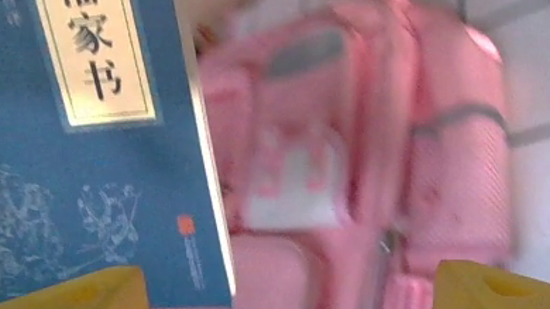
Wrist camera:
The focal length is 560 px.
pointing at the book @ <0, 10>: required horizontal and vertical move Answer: 85 millimetres left, then 18 millimetres up
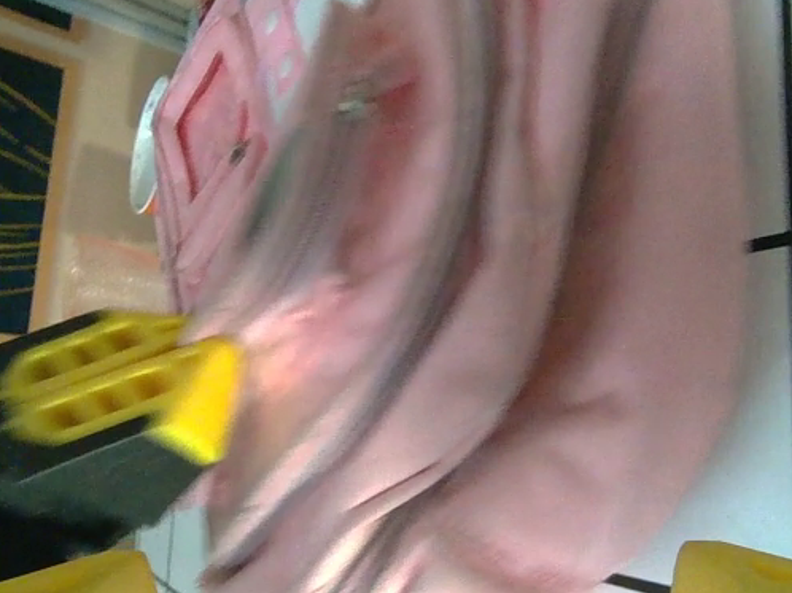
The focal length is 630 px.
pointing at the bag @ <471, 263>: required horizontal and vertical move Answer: 19 millimetres right, then 15 millimetres up
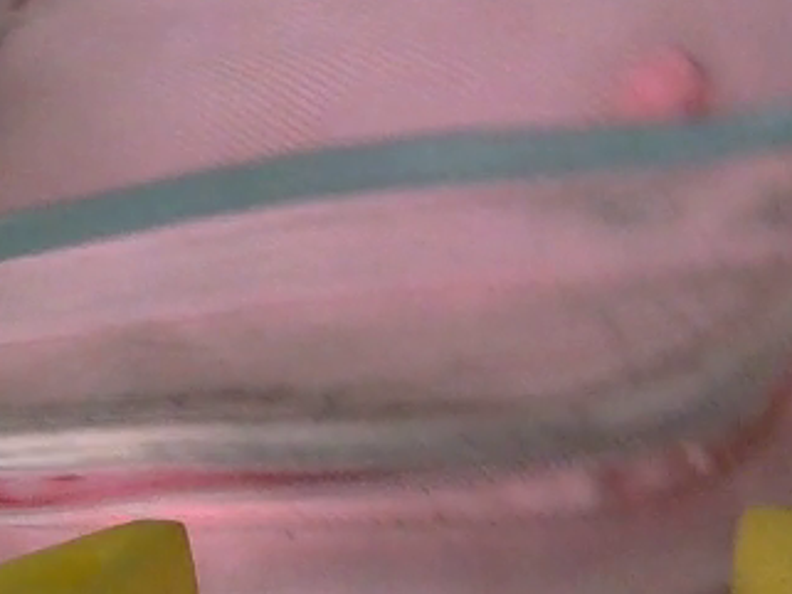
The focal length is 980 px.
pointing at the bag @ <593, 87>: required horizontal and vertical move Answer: 27 millimetres right, then 11 millimetres up
